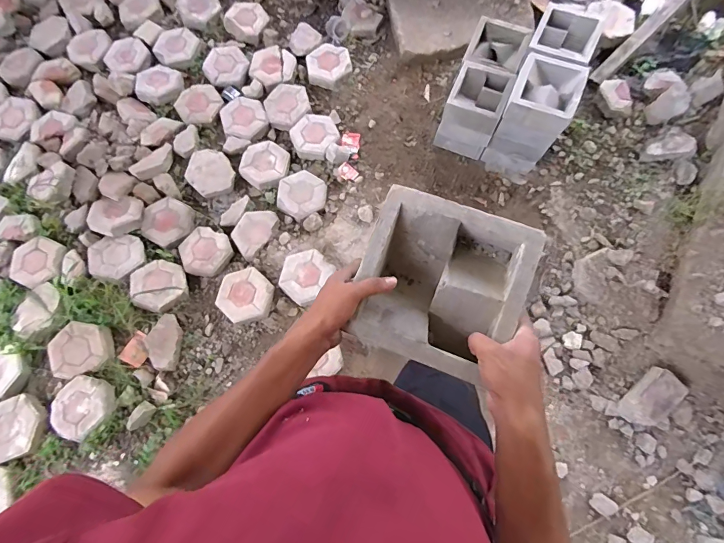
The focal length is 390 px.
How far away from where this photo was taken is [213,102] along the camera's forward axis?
171.4cm

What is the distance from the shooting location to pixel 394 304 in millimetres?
506

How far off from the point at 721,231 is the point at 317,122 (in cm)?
148.2

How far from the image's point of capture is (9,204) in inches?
58.66

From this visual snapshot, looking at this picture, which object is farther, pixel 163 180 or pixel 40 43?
pixel 40 43

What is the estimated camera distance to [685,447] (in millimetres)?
1346

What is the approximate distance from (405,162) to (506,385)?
141.8 cm

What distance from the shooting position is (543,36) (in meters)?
1.380

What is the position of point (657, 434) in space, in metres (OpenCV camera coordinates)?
(0.976, 0.544, 1.356)

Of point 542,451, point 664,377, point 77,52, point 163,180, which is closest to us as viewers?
point 542,451

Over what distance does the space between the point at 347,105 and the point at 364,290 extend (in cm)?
153.7

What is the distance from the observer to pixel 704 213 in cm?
137.2

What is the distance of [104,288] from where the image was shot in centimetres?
139.8

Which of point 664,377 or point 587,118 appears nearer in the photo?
point 664,377

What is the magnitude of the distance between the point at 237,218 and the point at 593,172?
1.469 metres

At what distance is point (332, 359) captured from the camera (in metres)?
1.401

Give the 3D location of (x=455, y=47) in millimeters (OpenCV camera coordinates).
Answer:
(406, -987, 1749)

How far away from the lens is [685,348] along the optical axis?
133.5 centimetres

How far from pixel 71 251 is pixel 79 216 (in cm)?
15.9

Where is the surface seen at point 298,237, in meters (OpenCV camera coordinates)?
(-0.266, -0.140, 1.578)

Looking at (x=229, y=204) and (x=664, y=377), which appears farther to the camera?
(x=229, y=204)

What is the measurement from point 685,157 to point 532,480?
1.733 meters

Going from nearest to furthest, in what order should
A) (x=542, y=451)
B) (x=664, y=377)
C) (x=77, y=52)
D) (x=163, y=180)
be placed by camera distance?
1. (x=542, y=451)
2. (x=664, y=377)
3. (x=163, y=180)
4. (x=77, y=52)
